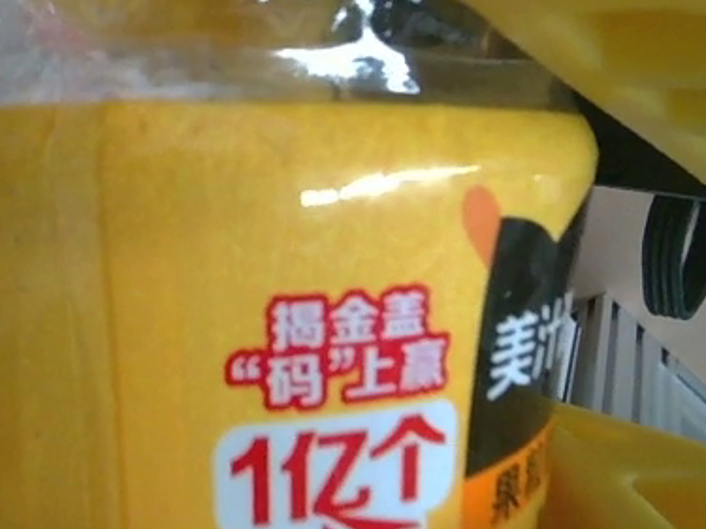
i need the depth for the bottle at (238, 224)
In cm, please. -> Approximately 4.6 cm
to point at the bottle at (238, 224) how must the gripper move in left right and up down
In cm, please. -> Left 0.2 cm, up 4.8 cm
